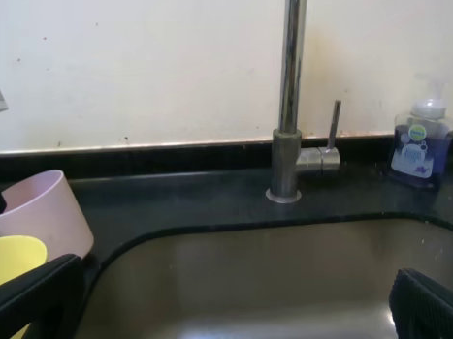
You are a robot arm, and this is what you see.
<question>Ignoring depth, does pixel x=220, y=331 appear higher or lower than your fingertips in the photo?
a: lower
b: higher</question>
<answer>a</answer>
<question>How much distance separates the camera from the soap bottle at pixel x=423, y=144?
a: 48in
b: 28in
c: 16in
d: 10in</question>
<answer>c</answer>
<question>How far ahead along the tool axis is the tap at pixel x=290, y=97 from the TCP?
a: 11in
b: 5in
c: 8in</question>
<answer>a</answer>
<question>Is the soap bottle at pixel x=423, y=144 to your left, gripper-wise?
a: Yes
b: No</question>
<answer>b</answer>
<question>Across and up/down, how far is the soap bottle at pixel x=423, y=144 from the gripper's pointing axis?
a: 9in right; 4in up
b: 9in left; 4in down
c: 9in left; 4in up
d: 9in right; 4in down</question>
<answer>d</answer>
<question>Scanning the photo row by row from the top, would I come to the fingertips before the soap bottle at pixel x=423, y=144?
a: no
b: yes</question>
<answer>a</answer>
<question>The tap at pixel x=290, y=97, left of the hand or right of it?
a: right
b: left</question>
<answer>a</answer>
